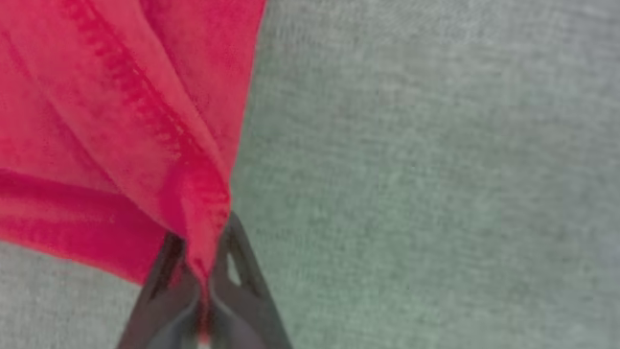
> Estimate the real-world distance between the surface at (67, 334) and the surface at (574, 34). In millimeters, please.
About 146 mm
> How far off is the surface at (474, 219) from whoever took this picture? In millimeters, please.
About 125 mm
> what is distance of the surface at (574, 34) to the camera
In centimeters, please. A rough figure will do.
About 12 cm
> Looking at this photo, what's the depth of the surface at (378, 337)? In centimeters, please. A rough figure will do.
About 13 cm
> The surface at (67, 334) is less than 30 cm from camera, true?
Yes
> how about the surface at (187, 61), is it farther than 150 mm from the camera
No
